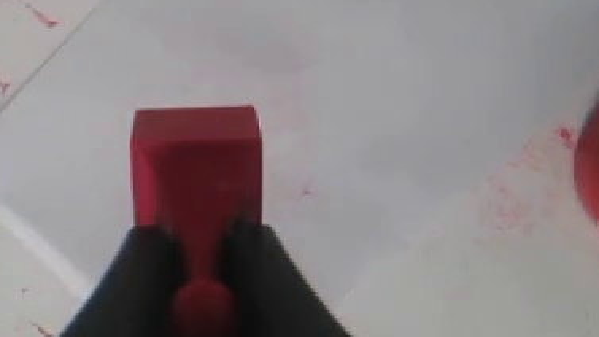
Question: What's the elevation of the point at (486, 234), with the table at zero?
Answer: Around 0.0 centimeters

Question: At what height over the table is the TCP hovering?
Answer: Around 9.9 centimeters

